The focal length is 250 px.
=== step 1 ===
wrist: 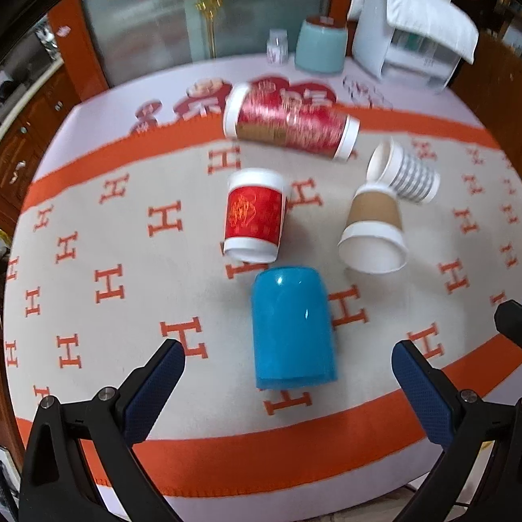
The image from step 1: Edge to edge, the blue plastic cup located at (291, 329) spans 7.1 cm.
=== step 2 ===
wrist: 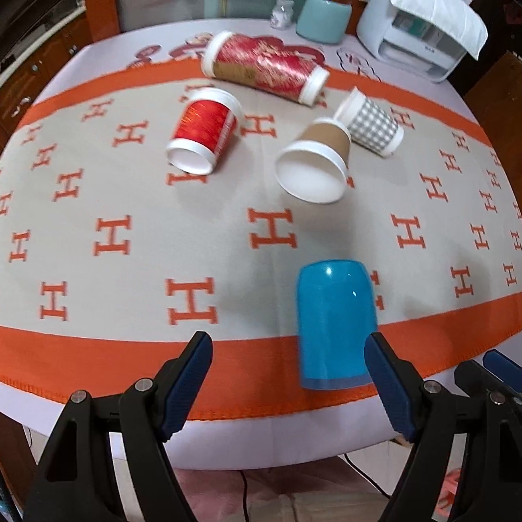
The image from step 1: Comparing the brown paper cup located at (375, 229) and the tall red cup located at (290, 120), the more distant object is the tall red cup.
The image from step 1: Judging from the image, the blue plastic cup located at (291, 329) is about 10.5 cm long.
